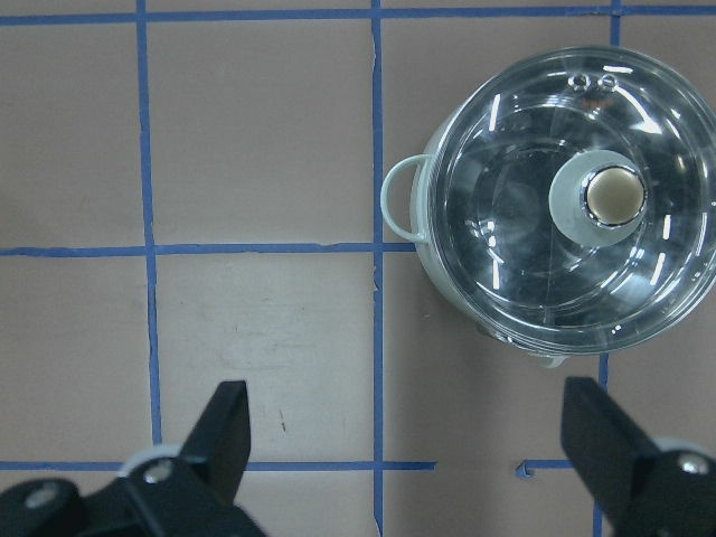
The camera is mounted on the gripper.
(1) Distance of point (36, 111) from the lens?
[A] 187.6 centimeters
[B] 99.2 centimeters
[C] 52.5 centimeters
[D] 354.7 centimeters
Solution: C
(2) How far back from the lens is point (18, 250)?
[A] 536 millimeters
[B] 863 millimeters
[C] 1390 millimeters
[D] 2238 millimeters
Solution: A
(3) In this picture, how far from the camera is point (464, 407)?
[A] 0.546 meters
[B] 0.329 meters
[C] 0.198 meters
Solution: A
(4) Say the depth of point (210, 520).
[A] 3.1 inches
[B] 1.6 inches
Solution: A
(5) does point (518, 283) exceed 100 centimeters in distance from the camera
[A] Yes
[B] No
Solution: B
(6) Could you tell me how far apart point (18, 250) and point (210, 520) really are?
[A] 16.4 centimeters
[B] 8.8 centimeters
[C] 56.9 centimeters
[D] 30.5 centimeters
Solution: C
